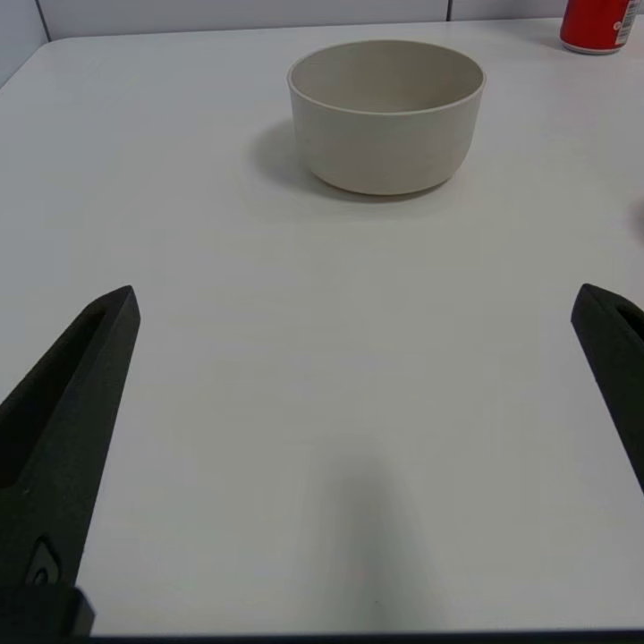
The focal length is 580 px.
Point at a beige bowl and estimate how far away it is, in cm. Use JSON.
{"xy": [386, 125], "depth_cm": 28.5}
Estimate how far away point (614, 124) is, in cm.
39.3
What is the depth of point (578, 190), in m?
0.330
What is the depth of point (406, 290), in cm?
27.0
